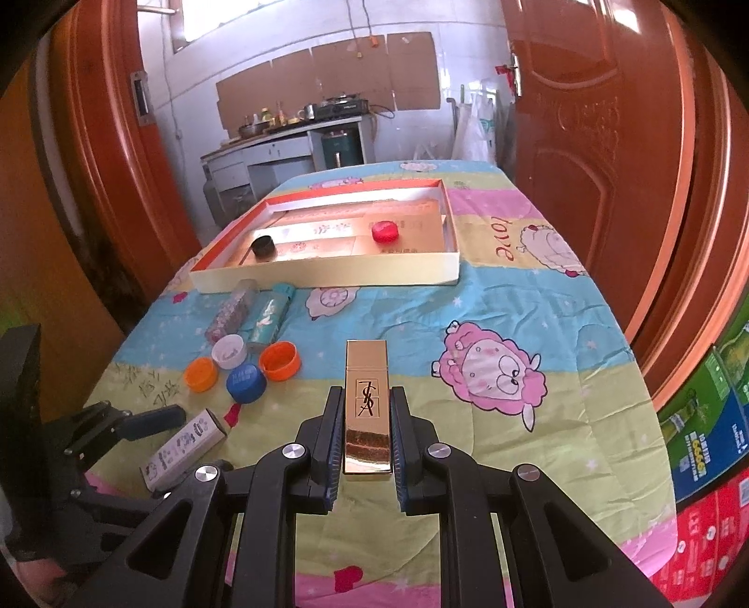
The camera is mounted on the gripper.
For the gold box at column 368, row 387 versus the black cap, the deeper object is the black cap.
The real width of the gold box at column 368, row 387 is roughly 1.7 cm.
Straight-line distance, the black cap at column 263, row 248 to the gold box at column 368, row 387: 28.4 cm.
